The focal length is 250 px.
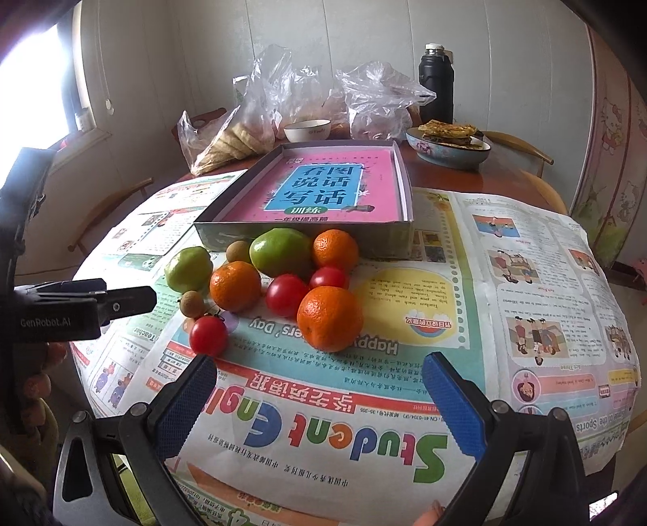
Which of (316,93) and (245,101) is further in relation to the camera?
(316,93)

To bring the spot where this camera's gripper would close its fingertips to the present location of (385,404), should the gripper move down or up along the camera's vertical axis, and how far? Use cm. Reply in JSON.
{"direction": "down", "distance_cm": 3.6}

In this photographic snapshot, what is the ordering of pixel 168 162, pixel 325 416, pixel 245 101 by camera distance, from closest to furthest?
pixel 325 416 < pixel 245 101 < pixel 168 162

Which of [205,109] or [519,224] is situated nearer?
[519,224]

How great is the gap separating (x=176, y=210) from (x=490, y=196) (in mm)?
514

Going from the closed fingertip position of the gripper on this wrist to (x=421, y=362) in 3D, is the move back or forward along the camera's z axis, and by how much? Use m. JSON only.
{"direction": "forward", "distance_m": 0.020}

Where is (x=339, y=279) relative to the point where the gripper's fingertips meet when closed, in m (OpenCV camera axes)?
(0.013, -0.039, 0.048)

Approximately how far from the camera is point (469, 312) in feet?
0.557

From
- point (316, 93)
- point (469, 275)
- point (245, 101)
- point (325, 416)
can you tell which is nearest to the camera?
point (325, 416)

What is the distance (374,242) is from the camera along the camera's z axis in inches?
8.19

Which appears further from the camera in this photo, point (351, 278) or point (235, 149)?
point (235, 149)

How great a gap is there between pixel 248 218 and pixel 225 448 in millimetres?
246

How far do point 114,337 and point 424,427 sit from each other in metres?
0.282

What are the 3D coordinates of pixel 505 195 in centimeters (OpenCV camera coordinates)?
(30.7, -14.6, 31.0)

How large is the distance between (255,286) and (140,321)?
134 mm

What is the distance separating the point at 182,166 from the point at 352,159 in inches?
47.45

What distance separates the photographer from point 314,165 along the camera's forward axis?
1.316ft

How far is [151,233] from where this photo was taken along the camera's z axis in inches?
13.03

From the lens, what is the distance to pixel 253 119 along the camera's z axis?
0.479 metres

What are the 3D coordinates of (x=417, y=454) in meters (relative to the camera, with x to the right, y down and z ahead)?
(0.054, 0.095, 0.105)

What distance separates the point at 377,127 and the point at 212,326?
1.661 feet

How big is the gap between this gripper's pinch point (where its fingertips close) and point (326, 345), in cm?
1.4

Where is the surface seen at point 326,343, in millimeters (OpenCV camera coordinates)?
(3, 35, 142)

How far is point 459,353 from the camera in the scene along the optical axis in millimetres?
148

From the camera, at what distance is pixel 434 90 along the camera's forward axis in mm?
457

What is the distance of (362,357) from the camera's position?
0.515 feet

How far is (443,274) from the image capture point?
200 millimetres
